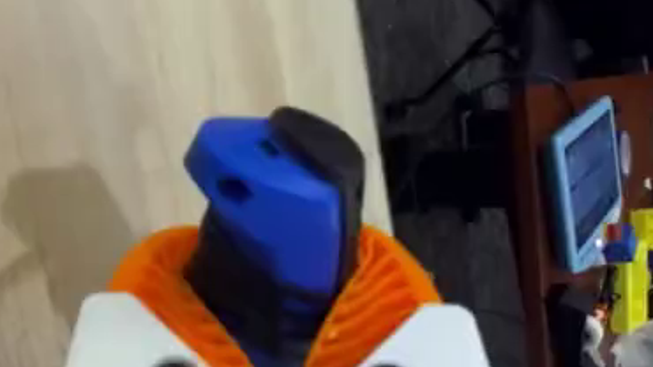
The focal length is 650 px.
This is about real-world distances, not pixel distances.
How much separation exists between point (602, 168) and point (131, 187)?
3.367ft

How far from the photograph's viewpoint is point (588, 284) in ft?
3.962

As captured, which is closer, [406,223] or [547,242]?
[547,242]

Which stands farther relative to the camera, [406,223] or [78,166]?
[406,223]

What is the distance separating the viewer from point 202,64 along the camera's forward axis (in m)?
0.307

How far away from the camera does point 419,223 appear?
242.5 centimetres

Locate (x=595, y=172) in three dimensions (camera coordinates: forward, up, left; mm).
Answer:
(1111, 18, -438)

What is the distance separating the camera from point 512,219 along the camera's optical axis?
1.053 m

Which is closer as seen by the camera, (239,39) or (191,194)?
(191,194)

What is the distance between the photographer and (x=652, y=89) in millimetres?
1702

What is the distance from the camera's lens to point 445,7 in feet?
7.969

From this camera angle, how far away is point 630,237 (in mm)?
1281

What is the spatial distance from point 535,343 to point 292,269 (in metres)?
0.986

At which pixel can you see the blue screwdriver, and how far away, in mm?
[272, 216], 159 mm

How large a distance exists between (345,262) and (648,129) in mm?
1700

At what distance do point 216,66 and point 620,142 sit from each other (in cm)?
122.8

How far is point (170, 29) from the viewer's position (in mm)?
292

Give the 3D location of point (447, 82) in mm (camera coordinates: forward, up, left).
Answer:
(2421, 369, -433)
